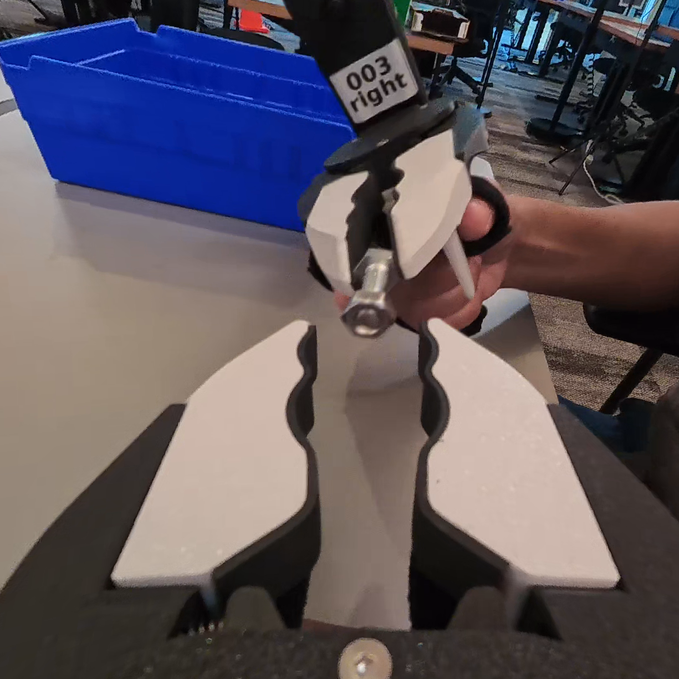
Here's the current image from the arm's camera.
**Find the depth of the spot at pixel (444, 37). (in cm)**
Roughly 150.8 centimeters.

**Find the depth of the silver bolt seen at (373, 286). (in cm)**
Roughly 13.8 centimeters.

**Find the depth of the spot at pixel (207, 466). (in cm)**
Roughly 7.9 centimeters.

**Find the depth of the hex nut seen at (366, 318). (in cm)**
Roughly 13.2 centimeters.

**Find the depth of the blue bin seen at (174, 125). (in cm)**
Roughly 37.5 centimeters.

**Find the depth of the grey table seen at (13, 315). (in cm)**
Roughly 30.2 centimeters.

